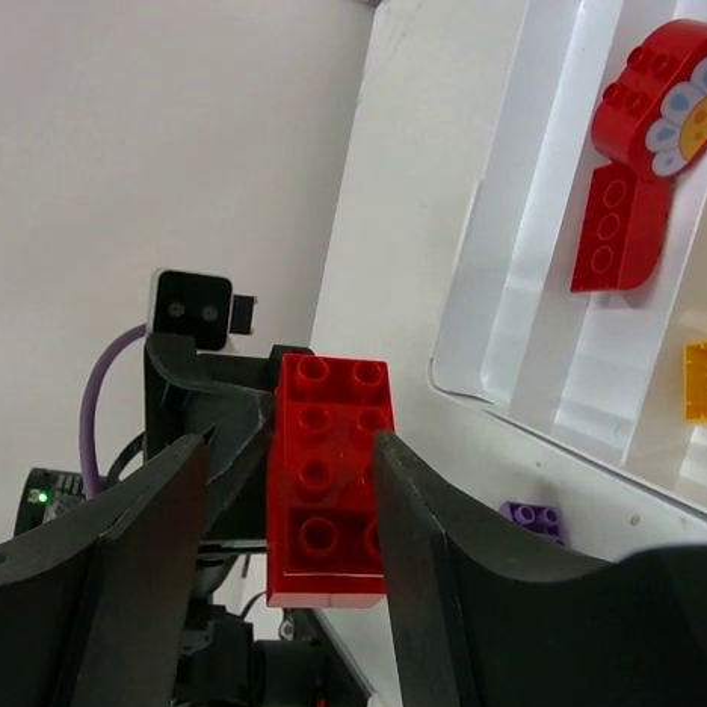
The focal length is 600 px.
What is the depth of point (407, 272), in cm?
54.1
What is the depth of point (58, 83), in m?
0.717
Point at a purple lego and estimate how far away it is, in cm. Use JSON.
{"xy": [543, 520], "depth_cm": 31.0}
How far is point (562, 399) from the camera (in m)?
0.321
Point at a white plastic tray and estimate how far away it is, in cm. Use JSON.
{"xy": [583, 369], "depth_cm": 31.0}
